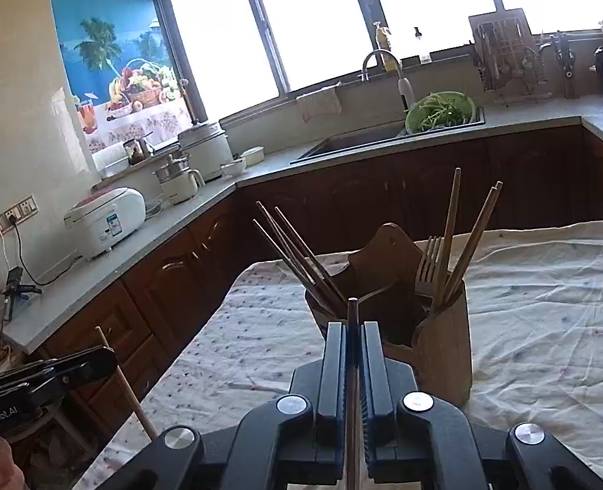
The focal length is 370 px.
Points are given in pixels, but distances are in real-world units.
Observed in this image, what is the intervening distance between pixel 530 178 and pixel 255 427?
1.300 meters

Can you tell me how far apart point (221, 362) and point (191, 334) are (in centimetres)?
85.9

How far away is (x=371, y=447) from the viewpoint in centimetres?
6.9

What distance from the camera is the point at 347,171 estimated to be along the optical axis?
136.7 cm

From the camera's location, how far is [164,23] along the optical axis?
2.095m

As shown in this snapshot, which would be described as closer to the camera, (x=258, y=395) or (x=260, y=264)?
(x=258, y=395)

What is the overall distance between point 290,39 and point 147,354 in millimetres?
1827

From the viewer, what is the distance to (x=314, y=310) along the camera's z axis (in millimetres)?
369

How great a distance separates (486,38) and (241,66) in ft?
4.954

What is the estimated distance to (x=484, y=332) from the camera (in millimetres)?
391

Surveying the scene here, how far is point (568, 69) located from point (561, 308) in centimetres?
131.2

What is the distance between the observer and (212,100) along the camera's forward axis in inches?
91.58

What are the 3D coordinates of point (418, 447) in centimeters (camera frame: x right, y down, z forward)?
(2.4, 4.4, 6.6)

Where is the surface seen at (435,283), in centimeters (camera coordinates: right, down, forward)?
(10.2, 3.0, 26.6)

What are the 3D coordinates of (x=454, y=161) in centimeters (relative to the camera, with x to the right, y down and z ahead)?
(52.9, -29.2, 116.9)

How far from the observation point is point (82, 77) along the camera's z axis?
1.577 meters

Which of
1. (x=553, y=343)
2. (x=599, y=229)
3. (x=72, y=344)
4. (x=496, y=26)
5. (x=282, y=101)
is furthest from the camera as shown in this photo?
(x=282, y=101)

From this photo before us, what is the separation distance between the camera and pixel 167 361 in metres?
1.211

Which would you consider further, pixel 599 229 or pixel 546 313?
pixel 599 229

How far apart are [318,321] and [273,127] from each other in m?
1.824

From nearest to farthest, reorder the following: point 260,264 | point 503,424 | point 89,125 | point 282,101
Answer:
point 503,424 → point 260,264 → point 89,125 → point 282,101

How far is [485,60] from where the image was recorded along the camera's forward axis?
1231 millimetres

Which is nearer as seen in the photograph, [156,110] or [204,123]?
[204,123]
